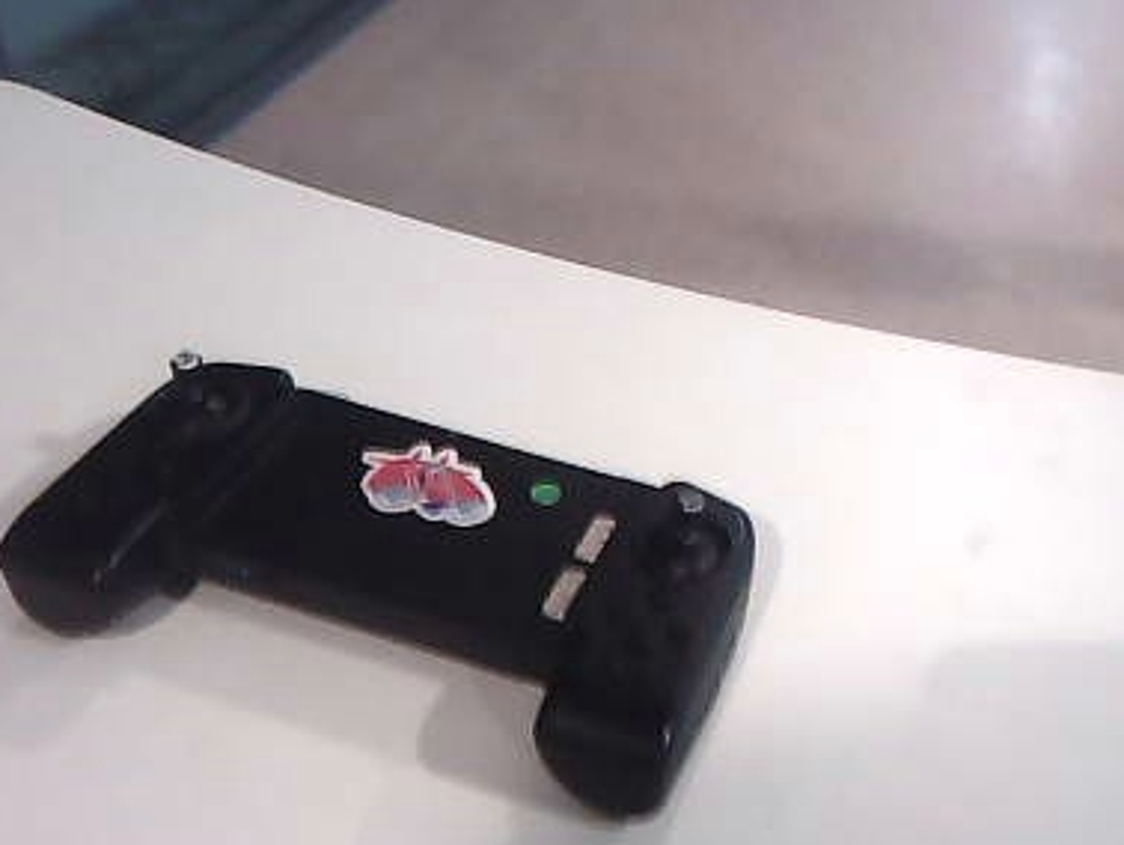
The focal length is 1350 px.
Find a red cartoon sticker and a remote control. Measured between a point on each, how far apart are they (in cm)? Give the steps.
Red cartoon sticker: at (429, 483), depth ≈ 45.1 cm
Remote control: at (581, 581), depth ≈ 42.1 cm
Gap across the image ≈ 6.1 cm
Depth gap = 45.1 − 42.1 = 3.0 cm
Total distance = √(gap across the image² + depth gap²) = √(6.1² + 3.0²) = 6.8 cm
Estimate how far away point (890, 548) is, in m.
0.48
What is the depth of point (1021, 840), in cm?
39.3
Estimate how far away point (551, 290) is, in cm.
58.8
